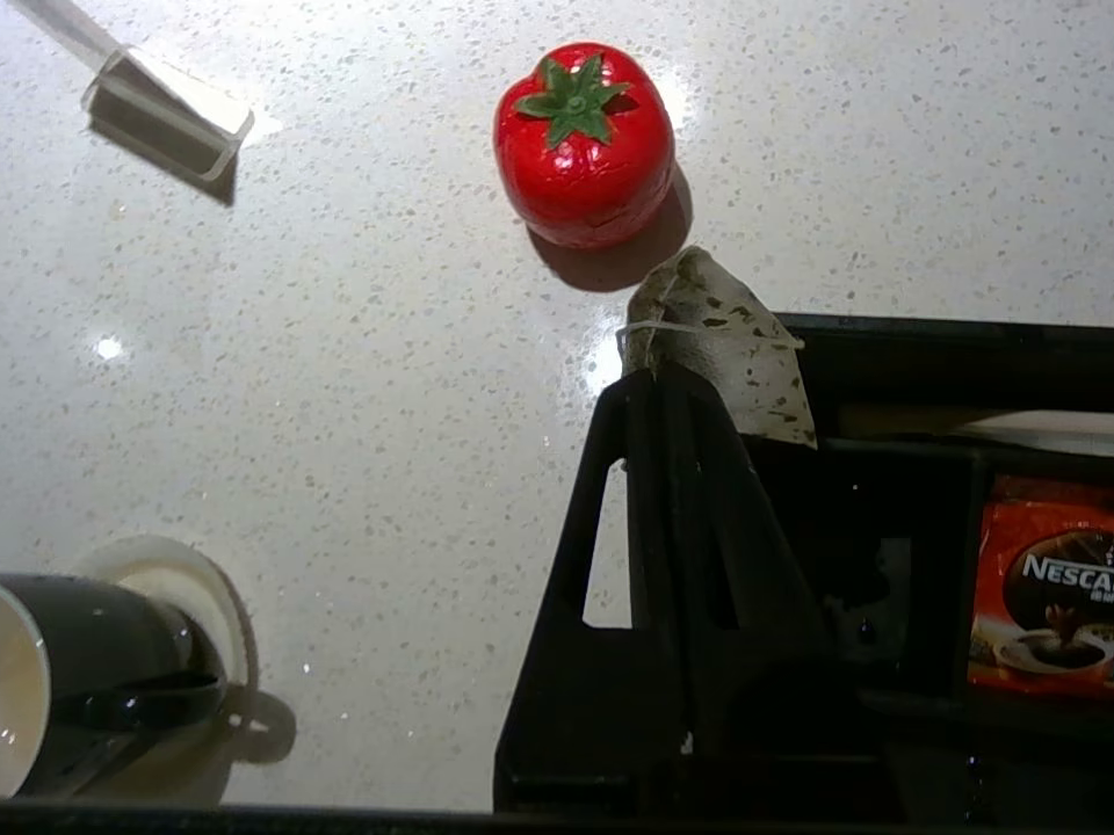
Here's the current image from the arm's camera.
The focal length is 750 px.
1. If the cup were pulled directly toward the red tomato at (585, 140), would it move to the right or left in the image? Return JSON.
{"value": "right"}
2. Suppose the image were accidentally flipped horizontally. Would the cup then show up to the right or left of the red tomato at (585, 140)? Return JSON.
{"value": "right"}
